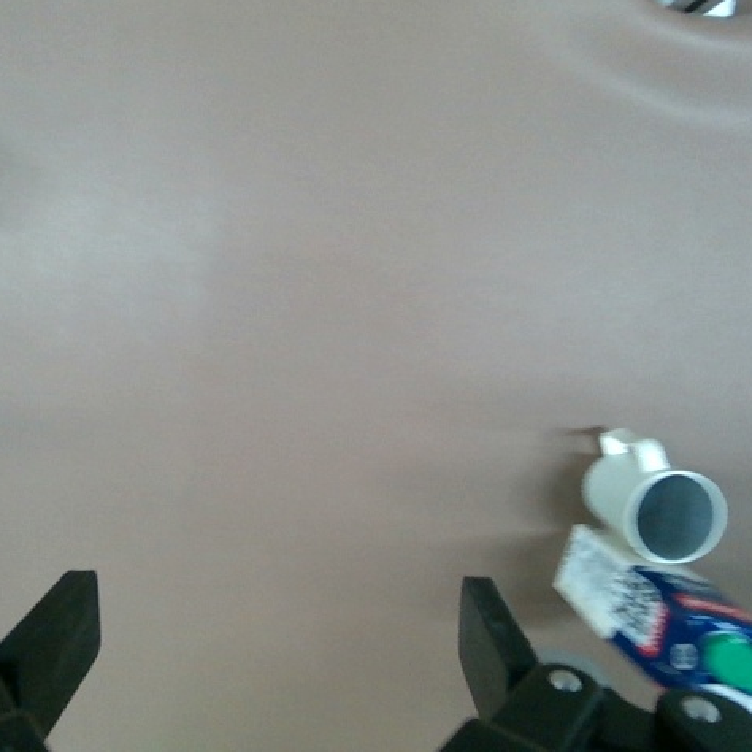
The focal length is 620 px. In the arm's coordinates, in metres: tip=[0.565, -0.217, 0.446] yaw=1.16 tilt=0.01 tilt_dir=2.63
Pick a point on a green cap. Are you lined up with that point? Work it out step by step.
Green cap: at (735, 660)
Spot straight below the gripper: (309, 405)
Error right in the image ~ 0.295 m
Error up in the image ~ -0.162 m
Image right, in the arm's axes = (cos(yaw), sin(yaw)) = (cos(1.16), sin(1.16)) = (0.399, 0.917)
Image up, in the arm's axes = (-sin(yaw), cos(yaw)) = (-0.917, 0.399)
Move = error right * image right + error up * image up = 0.295 * (0.399, 0.917) + (-0.162) * (-0.917, 0.399) = (0.266, 0.206) m
New position = tip + move = (0.565, -0.217) + (0.266, 0.206) = (0.831, -0.011) m
Length of the move = sqrt(0.266**2 + 0.206**2) = 0.336 m
Lined up (within 0.02 m)? 0.336 >= 0.02, so no
